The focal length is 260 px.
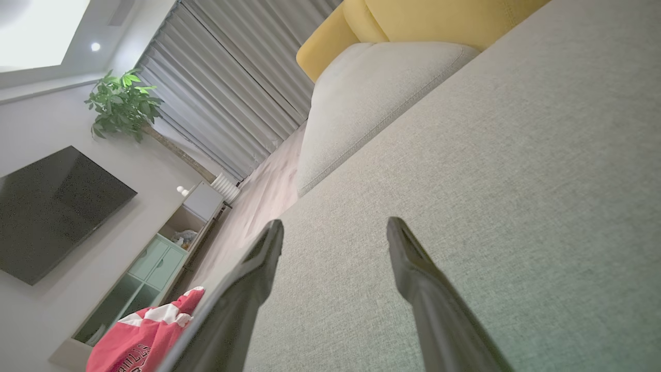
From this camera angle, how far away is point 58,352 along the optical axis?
4.935 ft

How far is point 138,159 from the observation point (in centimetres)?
299.2

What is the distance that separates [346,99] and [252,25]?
322.9 centimetres

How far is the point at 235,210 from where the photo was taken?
119.97 inches

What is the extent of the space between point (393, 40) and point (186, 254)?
2.395 meters

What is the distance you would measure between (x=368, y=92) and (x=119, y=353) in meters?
0.767

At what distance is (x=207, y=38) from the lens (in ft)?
10.608

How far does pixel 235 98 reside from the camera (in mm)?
3629

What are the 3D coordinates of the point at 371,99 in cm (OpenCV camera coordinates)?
(10.3, -27.5, 65.2)

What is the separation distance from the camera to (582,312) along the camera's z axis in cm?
11.9

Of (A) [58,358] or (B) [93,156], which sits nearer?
(A) [58,358]

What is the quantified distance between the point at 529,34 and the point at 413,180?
0.802 feet

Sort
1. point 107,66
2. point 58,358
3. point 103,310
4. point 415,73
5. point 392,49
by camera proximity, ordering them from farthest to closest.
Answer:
1. point 107,66
2. point 103,310
3. point 58,358
4. point 392,49
5. point 415,73

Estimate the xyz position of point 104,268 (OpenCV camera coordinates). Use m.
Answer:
(-1.925, 0.528, 2.101)

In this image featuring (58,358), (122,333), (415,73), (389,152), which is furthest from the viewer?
(58,358)

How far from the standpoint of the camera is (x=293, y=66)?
11.228 ft

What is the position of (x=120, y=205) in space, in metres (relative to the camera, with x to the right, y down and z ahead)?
(-2.048, -0.008, 2.431)

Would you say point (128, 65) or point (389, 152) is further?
point (128, 65)

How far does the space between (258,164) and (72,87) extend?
2372 mm

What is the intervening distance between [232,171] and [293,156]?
1931 mm

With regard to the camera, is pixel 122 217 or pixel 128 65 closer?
pixel 122 217

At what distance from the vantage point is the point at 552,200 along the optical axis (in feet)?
0.514

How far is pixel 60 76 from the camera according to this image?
2758 millimetres
